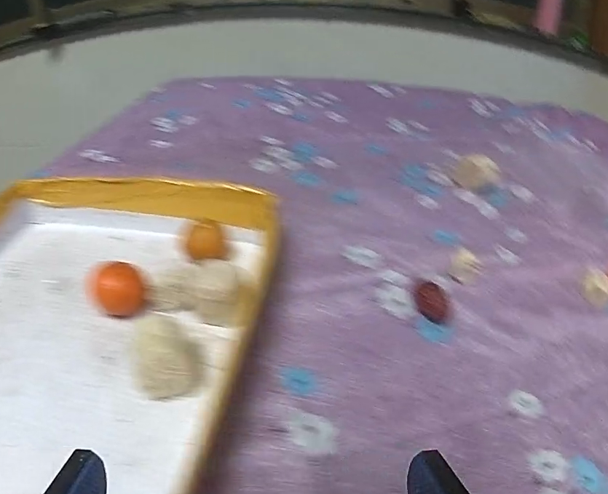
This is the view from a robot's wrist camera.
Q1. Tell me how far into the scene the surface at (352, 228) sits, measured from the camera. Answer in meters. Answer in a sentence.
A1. The z-distance from the camera to the surface at (352, 228) is 0.339 meters.

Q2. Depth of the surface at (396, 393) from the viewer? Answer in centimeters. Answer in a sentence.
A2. The camera is separated from the surface at (396, 393) by 21.4 centimeters.

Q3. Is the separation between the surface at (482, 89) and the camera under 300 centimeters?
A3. yes

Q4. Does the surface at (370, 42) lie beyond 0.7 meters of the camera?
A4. yes

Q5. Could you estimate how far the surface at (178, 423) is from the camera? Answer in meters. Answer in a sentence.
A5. The depth of the surface at (178, 423) is 0.192 meters.

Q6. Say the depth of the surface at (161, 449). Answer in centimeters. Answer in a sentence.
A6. The surface at (161, 449) is at a depth of 17.9 centimeters.

